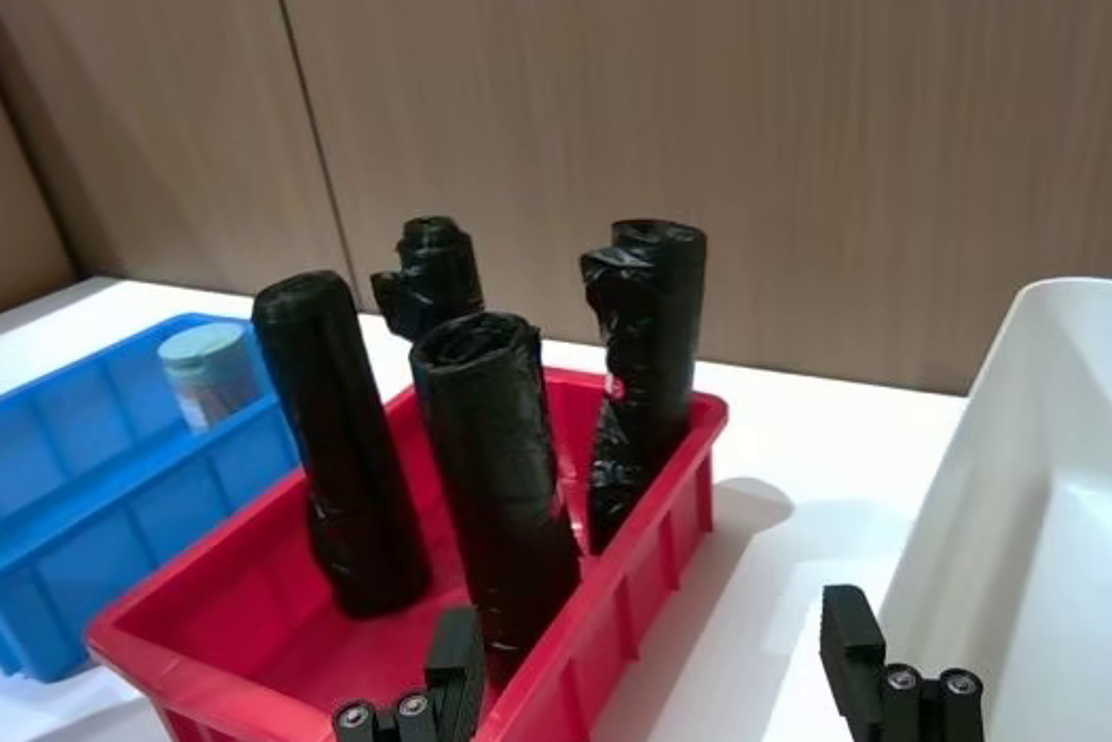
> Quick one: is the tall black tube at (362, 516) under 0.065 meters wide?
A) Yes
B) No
A) Yes
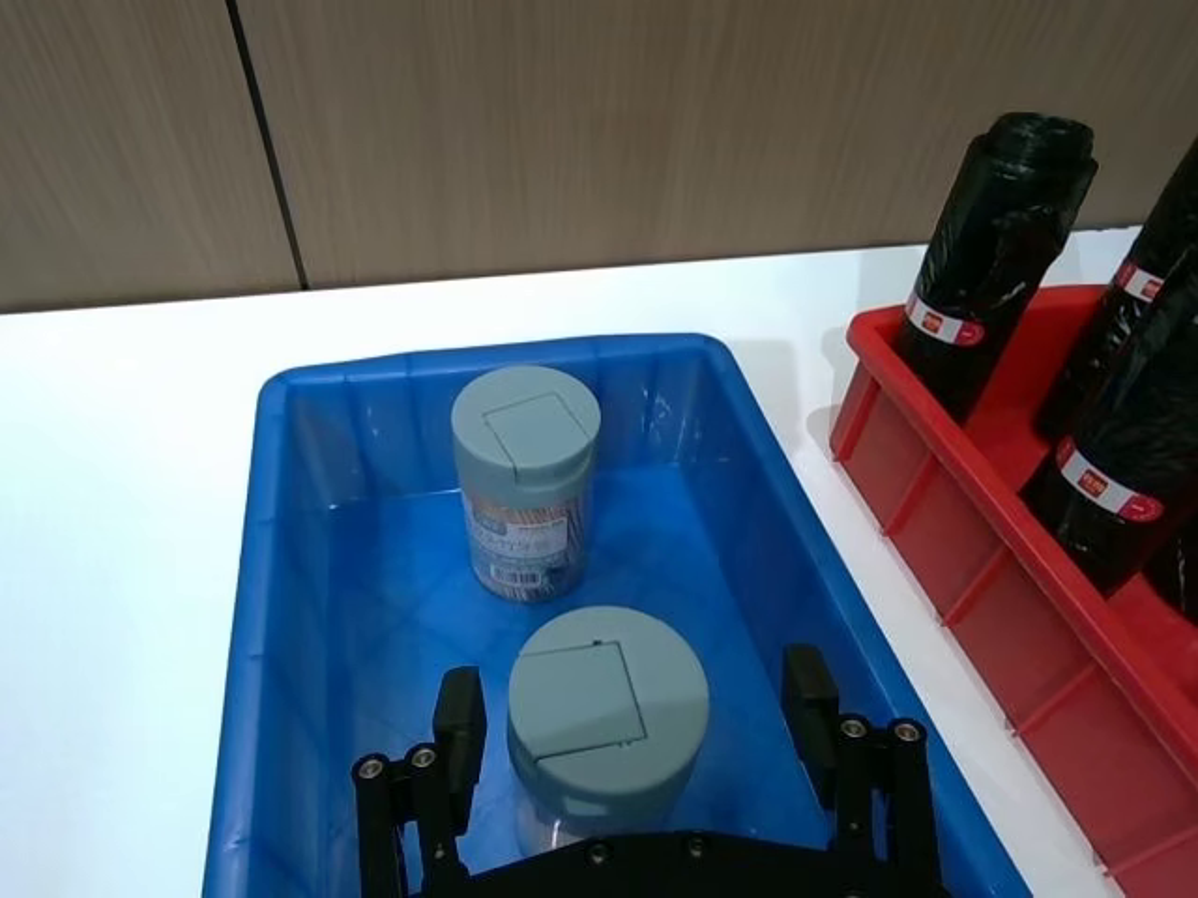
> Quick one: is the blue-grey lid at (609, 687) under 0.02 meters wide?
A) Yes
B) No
B) No
